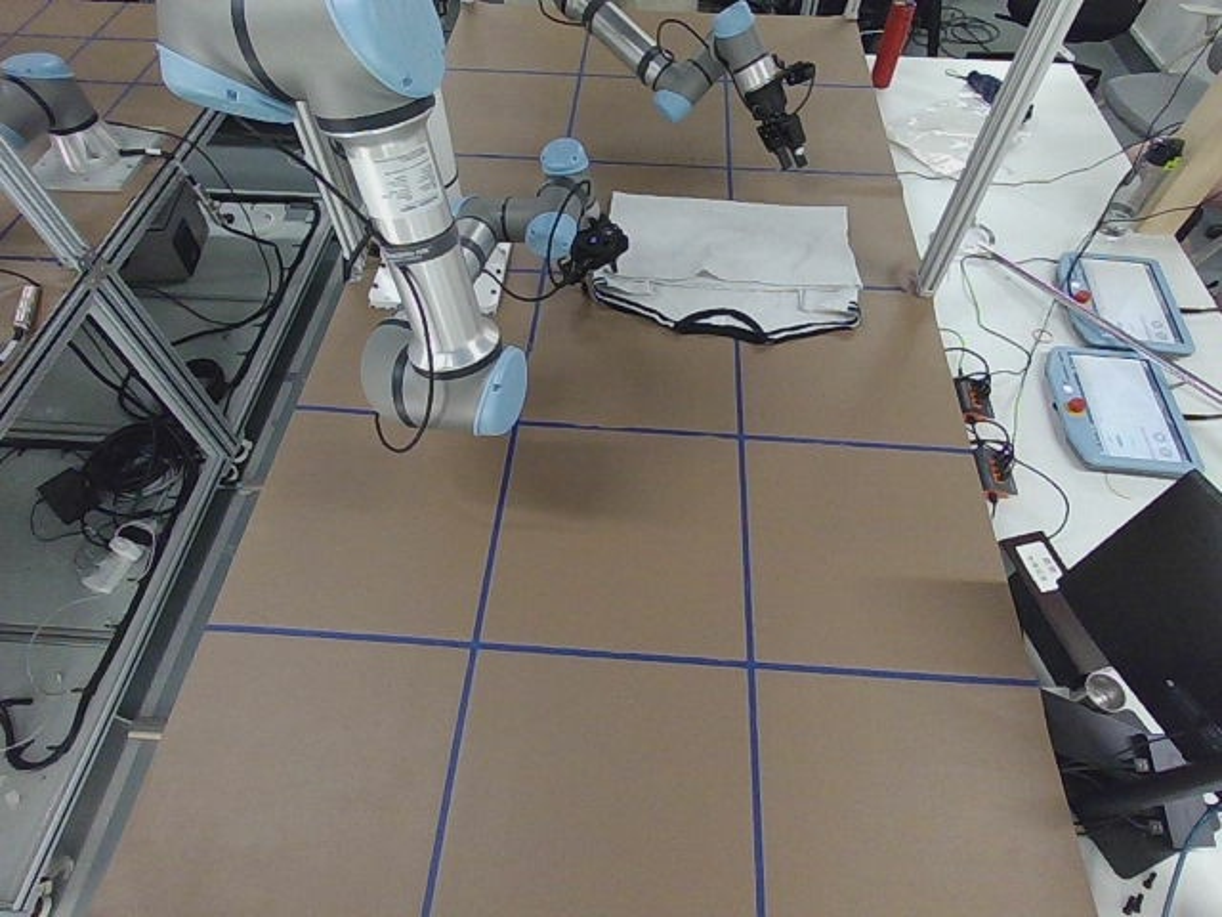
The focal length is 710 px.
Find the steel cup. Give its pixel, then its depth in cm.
(1106, 688), 105.9 cm
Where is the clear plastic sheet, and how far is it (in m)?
(944, 128), 1.971 m
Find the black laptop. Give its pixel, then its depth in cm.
(1150, 597), 87.1 cm
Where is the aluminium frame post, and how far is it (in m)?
(1049, 31), 1.015 m
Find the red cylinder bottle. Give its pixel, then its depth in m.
(896, 33), 1.982 m
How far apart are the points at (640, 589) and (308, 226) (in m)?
2.250
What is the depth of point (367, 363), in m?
0.932
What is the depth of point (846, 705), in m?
0.977
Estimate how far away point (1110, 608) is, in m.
0.943
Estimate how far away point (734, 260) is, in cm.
149.8
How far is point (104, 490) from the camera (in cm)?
197.8
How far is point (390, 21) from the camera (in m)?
0.596
